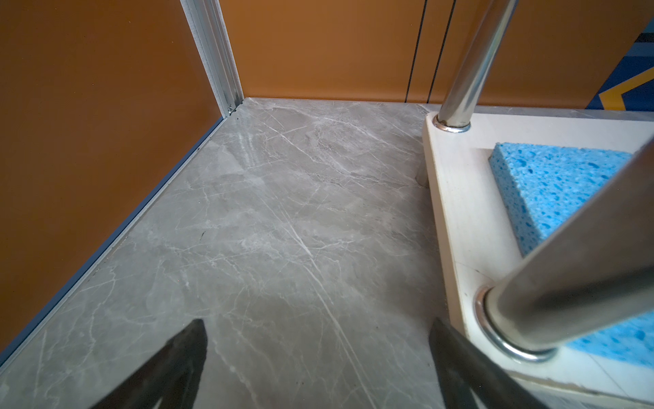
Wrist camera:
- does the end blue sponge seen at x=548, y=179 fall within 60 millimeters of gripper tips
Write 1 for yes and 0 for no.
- 0
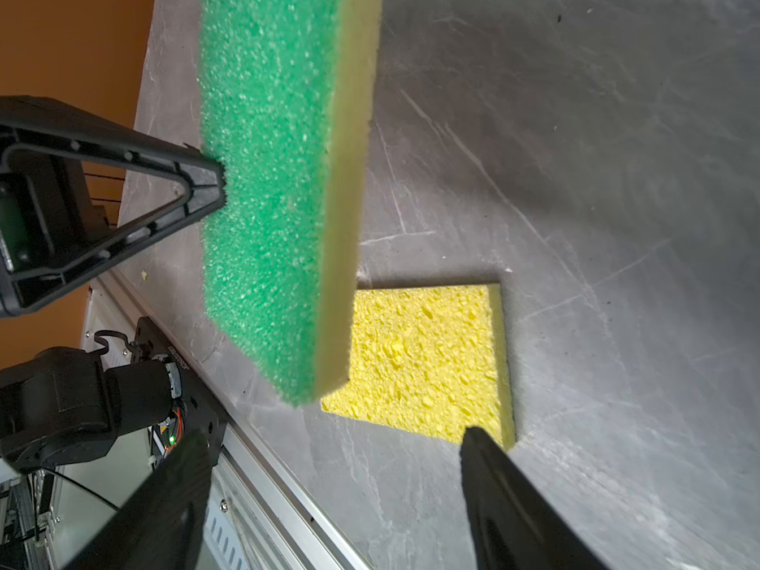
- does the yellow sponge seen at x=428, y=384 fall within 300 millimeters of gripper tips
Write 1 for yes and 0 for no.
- 1
